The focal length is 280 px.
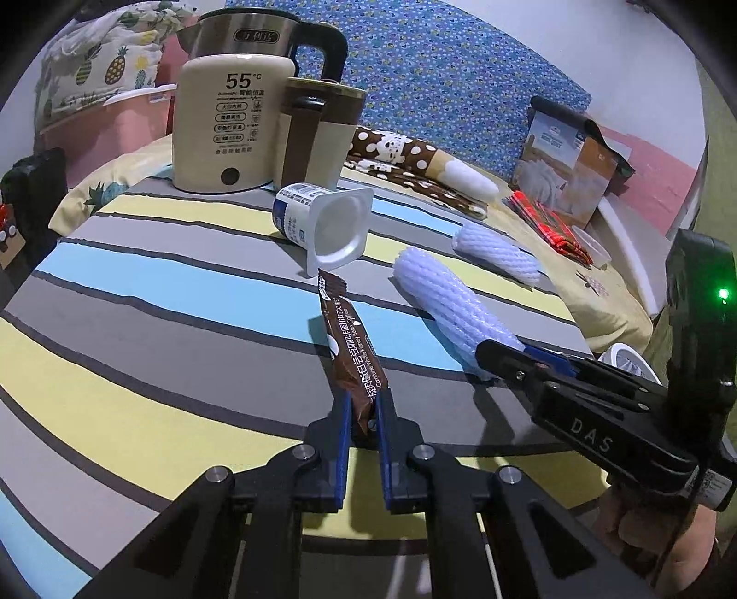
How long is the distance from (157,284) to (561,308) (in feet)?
1.38

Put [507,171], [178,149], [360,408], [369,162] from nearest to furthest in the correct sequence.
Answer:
[360,408], [178,149], [369,162], [507,171]

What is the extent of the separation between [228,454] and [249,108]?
295mm

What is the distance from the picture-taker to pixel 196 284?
6.51 inches

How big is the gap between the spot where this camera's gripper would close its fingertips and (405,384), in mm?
38

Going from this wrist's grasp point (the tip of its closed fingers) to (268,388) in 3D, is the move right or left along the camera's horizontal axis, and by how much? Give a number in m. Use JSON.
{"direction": "left", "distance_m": 0.049}

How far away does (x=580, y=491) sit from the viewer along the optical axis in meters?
0.13

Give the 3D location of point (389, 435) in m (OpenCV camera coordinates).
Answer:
(0.008, 0.037, 0.087)

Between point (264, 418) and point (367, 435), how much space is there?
0.05 metres

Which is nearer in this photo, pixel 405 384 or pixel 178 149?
pixel 405 384

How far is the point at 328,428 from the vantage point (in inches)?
3.58

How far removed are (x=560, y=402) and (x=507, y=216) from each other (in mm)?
900

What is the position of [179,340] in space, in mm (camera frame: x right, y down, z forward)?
(-104, 10, 135)

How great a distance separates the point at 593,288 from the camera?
0.66 metres

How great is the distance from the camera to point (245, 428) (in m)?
0.12

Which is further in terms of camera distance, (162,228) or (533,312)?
(533,312)

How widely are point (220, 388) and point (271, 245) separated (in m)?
0.13

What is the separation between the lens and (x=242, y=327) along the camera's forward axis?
15.5cm

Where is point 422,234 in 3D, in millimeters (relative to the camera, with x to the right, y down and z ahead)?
(65, -100, 306)

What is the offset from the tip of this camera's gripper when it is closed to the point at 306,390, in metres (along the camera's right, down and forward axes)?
(-0.030, 0.000, 0.010)

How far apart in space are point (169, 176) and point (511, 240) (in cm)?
51.2

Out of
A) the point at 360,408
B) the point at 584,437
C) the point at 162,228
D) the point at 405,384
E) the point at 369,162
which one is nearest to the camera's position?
the point at 584,437

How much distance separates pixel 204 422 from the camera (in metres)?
0.11

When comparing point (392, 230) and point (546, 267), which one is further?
point (546, 267)

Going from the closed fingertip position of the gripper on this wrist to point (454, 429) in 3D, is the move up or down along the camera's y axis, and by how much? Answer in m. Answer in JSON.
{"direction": "down", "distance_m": 0.026}

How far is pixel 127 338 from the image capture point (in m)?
0.12

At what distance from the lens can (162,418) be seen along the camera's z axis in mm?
104
